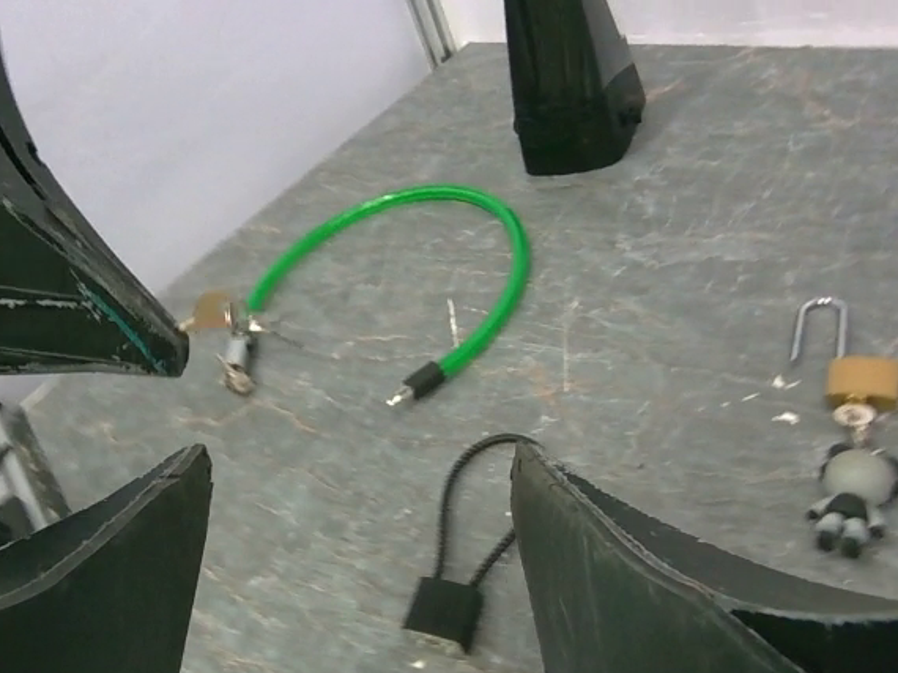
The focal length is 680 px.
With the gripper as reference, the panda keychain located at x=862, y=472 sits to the right.
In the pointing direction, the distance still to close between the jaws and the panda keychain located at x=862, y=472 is eight centimetres.
